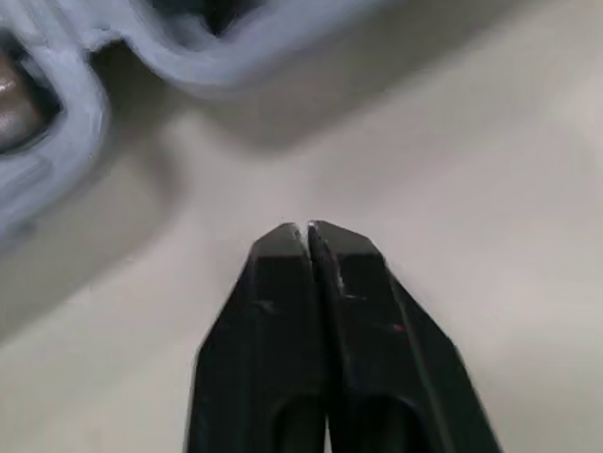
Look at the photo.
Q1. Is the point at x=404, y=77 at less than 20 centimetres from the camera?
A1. yes

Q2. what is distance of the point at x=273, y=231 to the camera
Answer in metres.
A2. Estimated at 0.097 metres.

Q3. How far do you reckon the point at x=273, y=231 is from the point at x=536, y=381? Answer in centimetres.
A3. Approximately 6.0 centimetres.

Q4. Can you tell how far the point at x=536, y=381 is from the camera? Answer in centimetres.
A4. Approximately 10.7 centimetres.

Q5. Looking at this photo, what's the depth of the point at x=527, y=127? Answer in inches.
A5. Roughly 4.5 inches.

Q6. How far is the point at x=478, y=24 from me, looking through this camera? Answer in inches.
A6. That's 4.4 inches.

